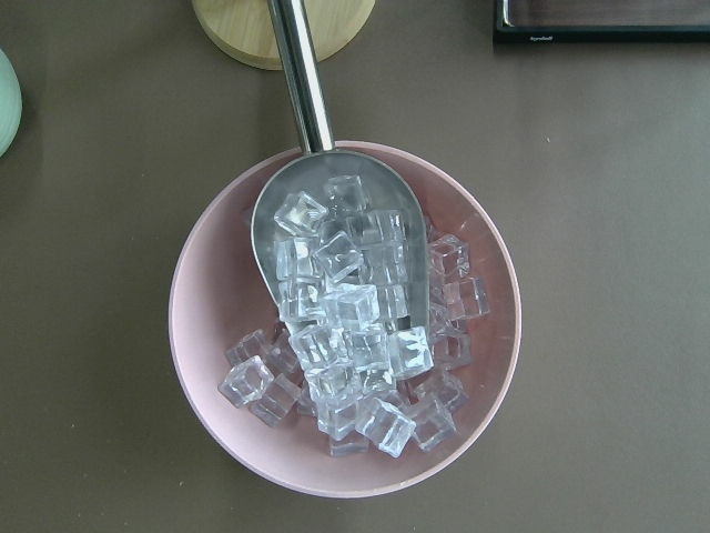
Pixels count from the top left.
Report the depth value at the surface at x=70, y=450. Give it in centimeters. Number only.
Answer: 39.6
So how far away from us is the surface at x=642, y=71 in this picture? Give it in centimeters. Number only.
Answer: 36.9
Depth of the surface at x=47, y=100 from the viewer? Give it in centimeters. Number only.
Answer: 41.5
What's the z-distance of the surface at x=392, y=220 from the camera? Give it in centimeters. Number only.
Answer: 29.2
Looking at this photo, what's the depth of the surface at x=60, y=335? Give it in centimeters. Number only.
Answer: 40.2
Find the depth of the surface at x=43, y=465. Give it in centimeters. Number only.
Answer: 39.7
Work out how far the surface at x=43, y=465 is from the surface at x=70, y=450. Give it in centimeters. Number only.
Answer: 2.5
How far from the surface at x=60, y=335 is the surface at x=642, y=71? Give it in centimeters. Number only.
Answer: 48.1
